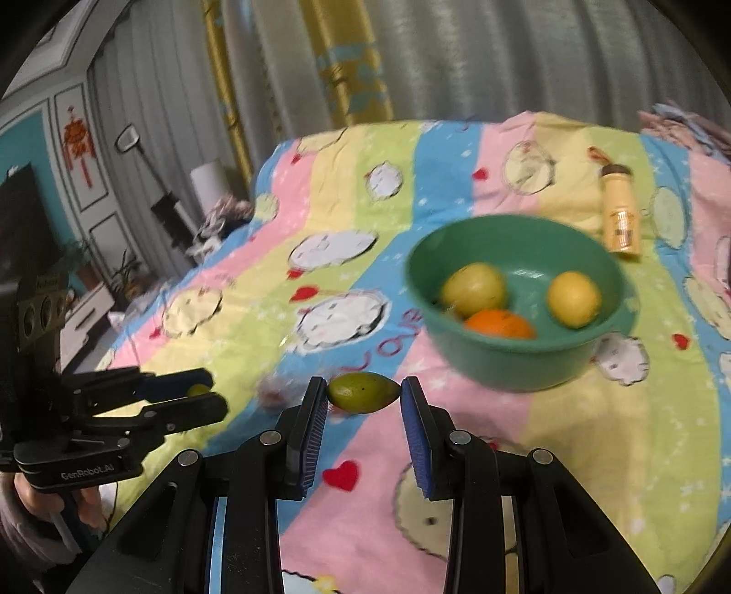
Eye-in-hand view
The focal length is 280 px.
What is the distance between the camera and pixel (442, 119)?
Estimated at 71.4 centimeters.

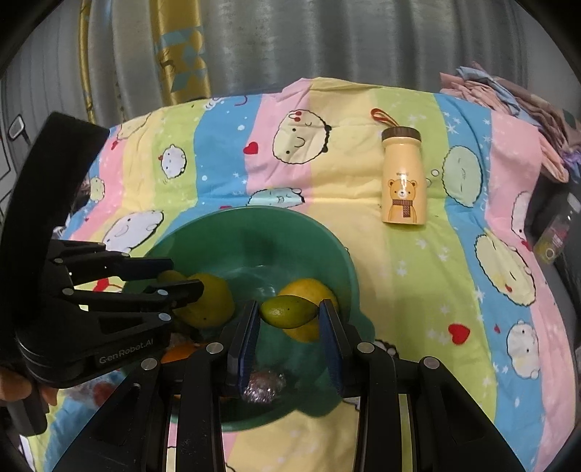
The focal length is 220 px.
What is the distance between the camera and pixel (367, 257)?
Estimated at 26.5 centimeters.

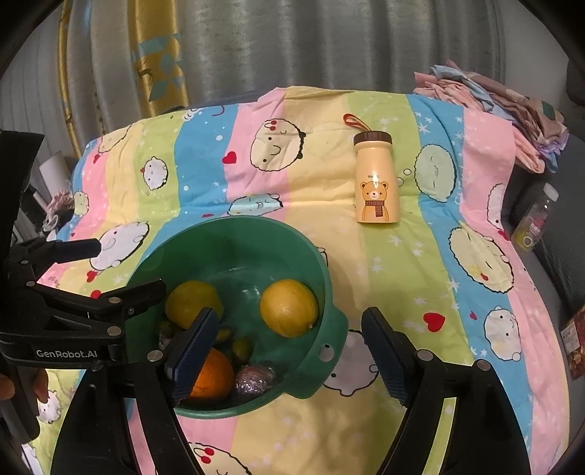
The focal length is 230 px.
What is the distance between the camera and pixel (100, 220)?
Estimated at 44.2 centimeters.

